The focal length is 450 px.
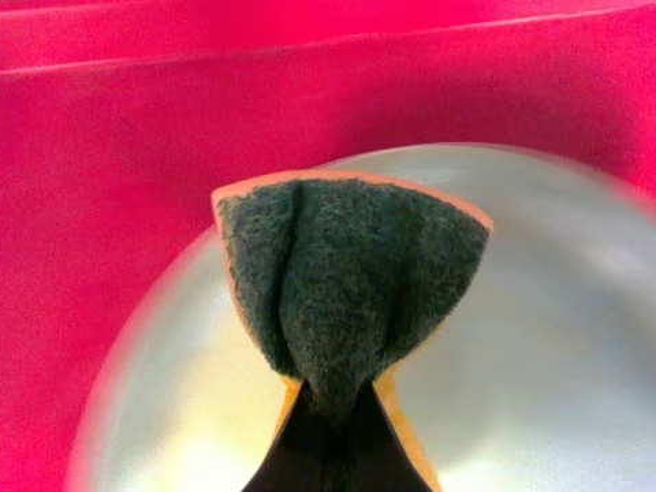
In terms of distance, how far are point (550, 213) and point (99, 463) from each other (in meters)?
0.156

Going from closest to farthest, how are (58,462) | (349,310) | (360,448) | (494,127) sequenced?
(360,448) → (349,310) → (58,462) → (494,127)

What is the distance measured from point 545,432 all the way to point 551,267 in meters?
0.050

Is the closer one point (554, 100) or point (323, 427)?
point (323, 427)

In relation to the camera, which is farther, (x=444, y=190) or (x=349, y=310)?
(x=444, y=190)

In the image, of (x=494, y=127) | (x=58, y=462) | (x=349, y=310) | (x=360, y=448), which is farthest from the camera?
(x=494, y=127)

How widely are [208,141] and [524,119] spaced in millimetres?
107

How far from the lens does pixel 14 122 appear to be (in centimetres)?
14.8

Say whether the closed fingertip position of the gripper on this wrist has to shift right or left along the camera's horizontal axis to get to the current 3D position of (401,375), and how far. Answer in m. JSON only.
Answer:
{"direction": "right", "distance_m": 0.020}

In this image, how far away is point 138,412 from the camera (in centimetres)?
13.0

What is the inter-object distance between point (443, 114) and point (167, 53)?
9.6cm

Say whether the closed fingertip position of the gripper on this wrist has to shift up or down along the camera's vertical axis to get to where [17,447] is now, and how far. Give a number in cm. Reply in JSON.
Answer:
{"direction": "down", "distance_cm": 2.4}

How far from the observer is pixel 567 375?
0.133m

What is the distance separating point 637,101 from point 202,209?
0.504 ft

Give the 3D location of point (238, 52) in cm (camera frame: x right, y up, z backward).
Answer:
(-3.1, 6.6, -15.3)

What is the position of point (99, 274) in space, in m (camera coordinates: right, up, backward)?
(-0.071, -0.009, -0.139)

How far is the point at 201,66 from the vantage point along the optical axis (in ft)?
0.500

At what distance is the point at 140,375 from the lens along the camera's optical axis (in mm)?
133

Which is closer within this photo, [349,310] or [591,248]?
[349,310]

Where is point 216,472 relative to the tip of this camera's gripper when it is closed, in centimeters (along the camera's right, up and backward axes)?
(-3.4, -3.1, -3.2)

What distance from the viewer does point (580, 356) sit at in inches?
5.24

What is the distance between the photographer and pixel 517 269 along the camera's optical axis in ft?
0.453

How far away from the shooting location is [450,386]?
132 millimetres

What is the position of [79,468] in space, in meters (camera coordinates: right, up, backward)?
(-0.071, -0.064, -0.128)

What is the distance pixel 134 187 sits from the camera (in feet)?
0.474

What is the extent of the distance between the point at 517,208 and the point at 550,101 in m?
0.042

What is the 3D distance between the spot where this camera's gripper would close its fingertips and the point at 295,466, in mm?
35
